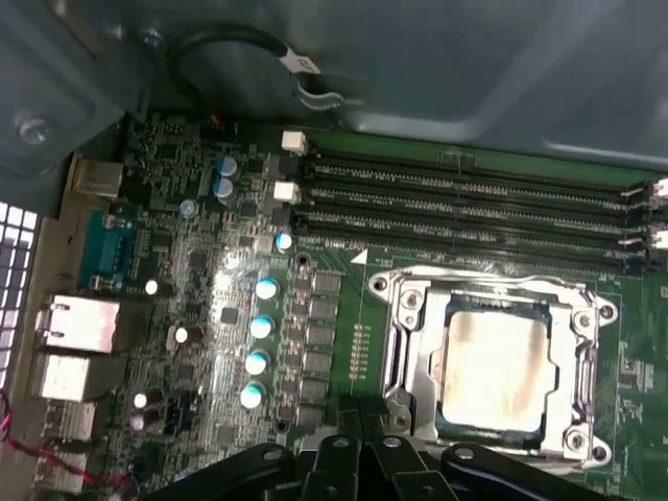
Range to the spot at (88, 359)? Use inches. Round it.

5 in

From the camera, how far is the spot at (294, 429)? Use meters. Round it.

0.16 m

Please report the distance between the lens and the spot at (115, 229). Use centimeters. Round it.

17 cm

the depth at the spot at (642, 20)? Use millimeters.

100 mm

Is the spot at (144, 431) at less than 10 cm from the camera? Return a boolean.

false

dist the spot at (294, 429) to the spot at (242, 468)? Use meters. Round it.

0.08 m

